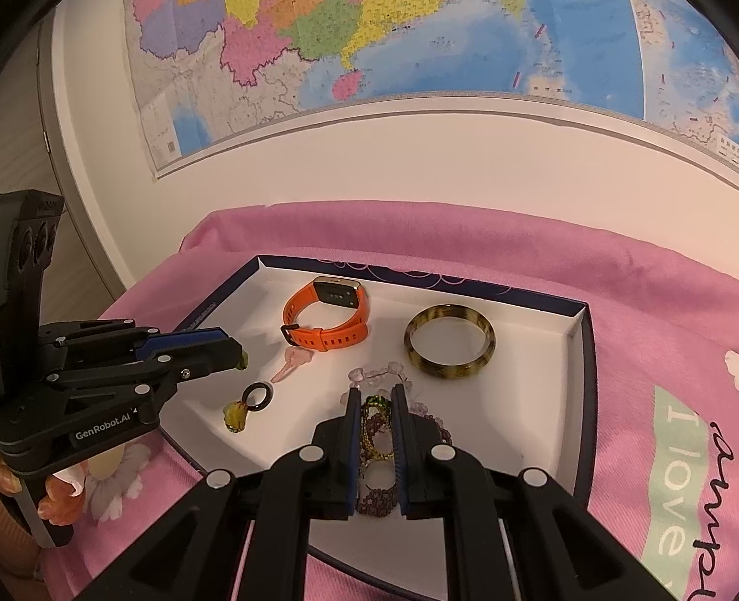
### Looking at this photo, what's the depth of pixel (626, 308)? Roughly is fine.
17 cm

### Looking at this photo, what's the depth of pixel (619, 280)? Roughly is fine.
20 cm

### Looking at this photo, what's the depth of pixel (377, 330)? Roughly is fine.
22 cm

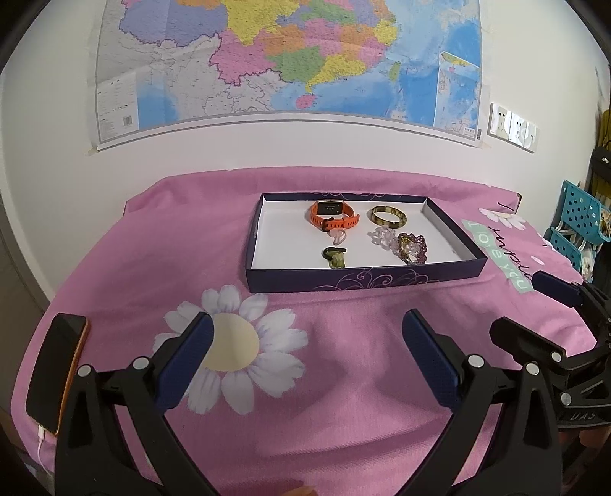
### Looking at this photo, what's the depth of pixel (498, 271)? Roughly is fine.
26 cm

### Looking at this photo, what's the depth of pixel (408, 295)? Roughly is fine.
24 cm

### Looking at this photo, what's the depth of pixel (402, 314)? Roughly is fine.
21 cm

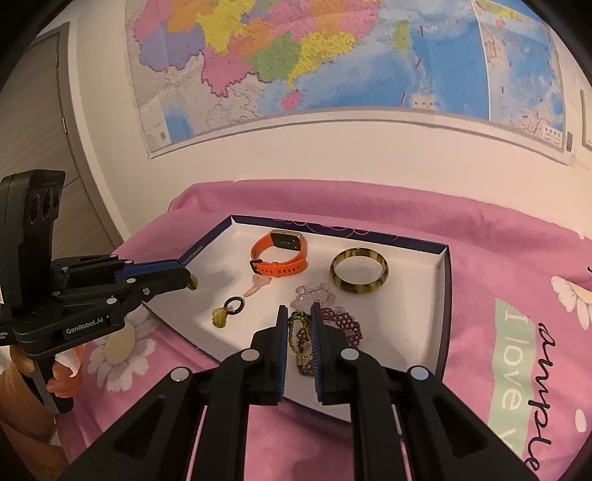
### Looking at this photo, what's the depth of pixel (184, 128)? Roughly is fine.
41 cm

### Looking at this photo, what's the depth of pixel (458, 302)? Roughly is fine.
18 cm

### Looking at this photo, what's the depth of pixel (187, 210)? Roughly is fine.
48 cm

